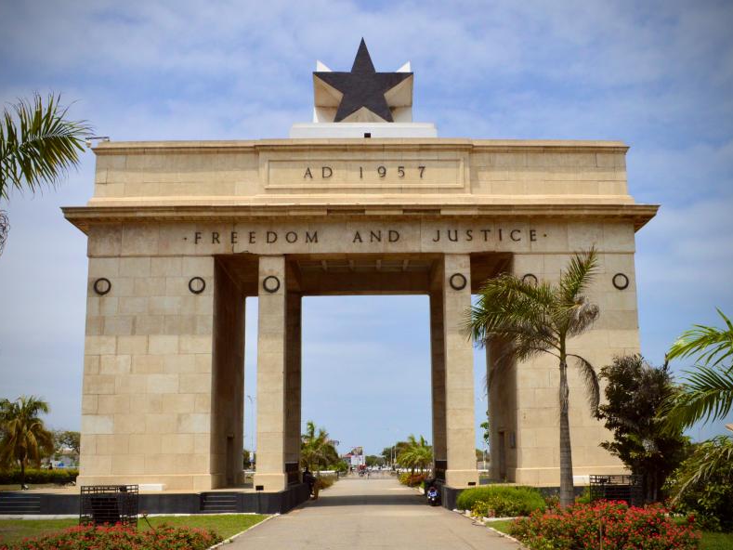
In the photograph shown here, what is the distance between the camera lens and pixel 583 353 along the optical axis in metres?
33.0

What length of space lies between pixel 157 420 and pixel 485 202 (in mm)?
15915

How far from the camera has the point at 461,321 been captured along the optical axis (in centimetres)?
3314

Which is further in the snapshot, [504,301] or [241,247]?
[241,247]

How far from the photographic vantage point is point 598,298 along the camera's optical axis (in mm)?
33475

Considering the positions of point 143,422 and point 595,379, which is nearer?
point 595,379

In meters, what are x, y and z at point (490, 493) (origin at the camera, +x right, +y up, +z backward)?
(4.11, -7.23, -27.22)

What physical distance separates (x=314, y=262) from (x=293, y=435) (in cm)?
934

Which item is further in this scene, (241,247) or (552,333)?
(241,247)

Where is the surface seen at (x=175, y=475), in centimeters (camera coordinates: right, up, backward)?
(-745, -779, -3200)

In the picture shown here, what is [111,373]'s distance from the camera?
1290 inches

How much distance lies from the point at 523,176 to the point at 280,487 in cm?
1635

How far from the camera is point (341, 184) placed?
34777mm

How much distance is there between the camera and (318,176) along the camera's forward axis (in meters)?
34.9

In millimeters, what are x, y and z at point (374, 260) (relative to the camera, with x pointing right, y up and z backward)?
(377, 653, -37252)

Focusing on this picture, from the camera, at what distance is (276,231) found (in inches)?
1333

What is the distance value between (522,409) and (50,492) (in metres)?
18.1

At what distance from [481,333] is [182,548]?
1084 cm

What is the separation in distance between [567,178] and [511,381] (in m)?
8.96

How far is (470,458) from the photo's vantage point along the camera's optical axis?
3211 centimetres

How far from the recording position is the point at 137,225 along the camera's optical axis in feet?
111
